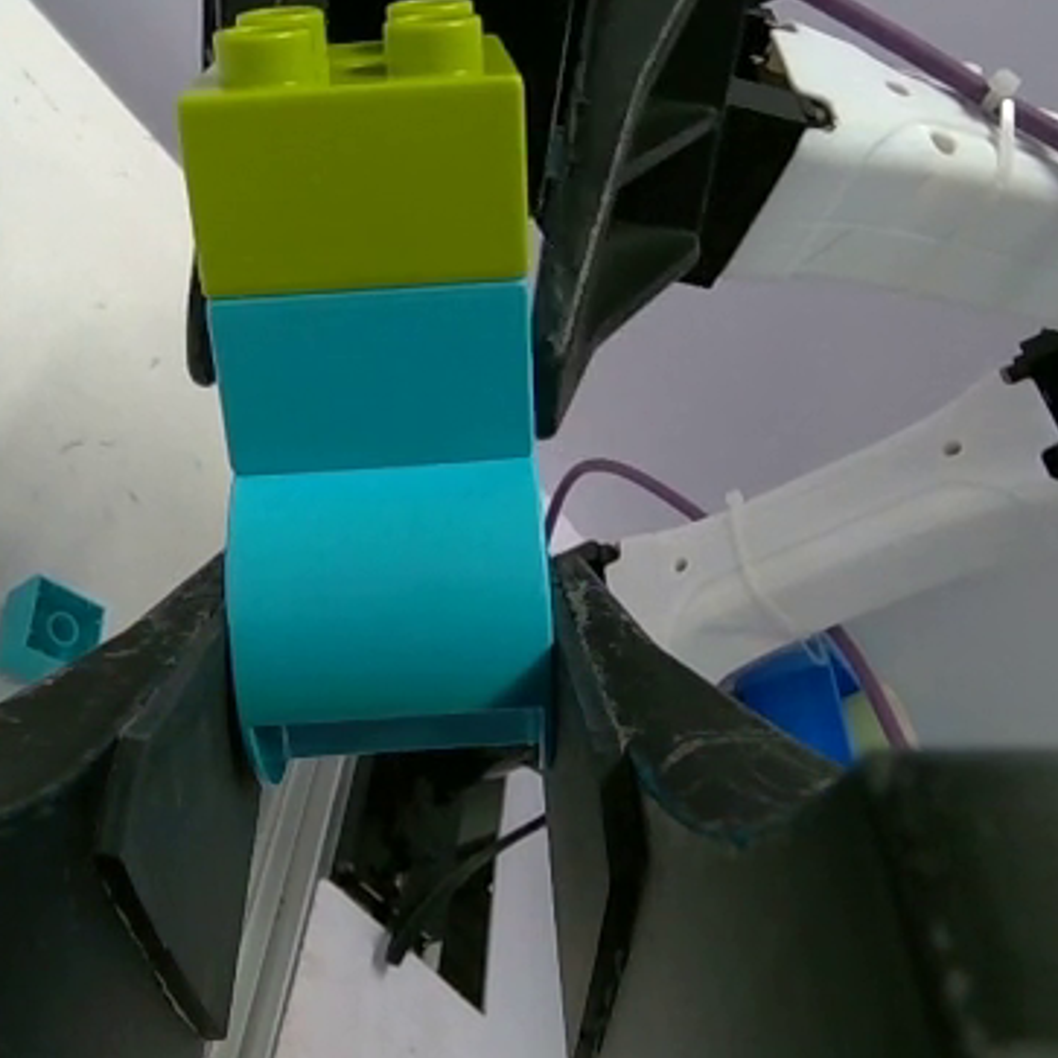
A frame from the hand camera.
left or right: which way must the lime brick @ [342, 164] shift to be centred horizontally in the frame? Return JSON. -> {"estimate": "right"}
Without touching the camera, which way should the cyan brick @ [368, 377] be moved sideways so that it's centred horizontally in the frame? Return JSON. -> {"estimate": "right"}
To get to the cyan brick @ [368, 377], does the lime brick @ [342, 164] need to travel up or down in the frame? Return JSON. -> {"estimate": "down"}
